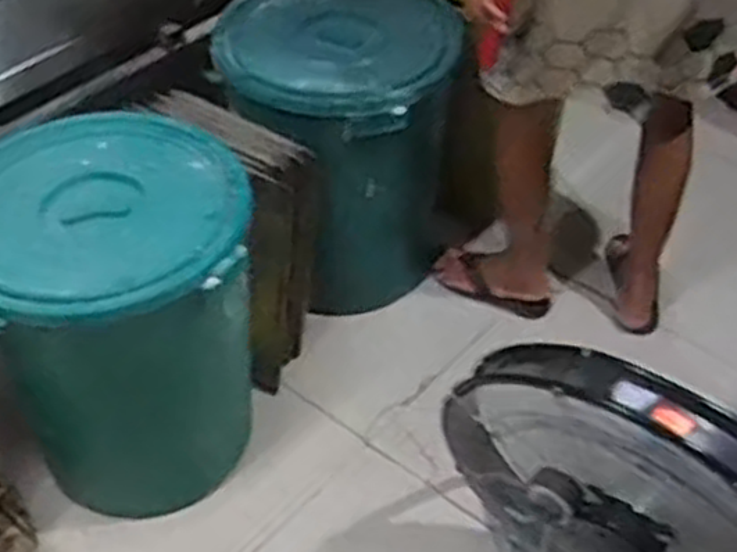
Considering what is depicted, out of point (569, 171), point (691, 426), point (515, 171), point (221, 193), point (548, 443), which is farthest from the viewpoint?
point (569, 171)

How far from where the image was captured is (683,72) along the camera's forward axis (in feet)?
5.009

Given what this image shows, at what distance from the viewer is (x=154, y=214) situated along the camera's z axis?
1.380 meters

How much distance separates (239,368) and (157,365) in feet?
0.510

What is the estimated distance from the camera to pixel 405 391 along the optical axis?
1.914 m

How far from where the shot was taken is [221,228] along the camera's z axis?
4.475 feet

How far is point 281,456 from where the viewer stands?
5.759 ft

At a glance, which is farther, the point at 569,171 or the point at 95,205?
the point at 569,171

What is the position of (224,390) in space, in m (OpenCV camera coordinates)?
(-0.244, 0.193, 1.642)

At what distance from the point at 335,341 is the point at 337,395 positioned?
105mm

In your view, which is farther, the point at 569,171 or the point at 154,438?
the point at 569,171

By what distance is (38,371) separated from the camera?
1.444 metres

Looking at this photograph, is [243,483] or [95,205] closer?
[95,205]

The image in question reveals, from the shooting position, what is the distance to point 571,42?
1489 millimetres

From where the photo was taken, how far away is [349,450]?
68.66 inches

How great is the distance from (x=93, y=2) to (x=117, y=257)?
2.291ft

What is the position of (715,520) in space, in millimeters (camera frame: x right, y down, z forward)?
(397, 280, 1123)

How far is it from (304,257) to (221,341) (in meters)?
0.282

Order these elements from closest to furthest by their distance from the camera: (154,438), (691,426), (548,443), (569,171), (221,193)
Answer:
(691,426) → (548,443) → (221,193) → (154,438) → (569,171)

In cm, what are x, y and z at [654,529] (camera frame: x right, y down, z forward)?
(35.3, 31.3, 121.3)

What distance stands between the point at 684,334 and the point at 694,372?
0.078m

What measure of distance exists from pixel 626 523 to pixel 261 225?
30.14 inches

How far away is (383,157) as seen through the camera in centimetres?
174.9
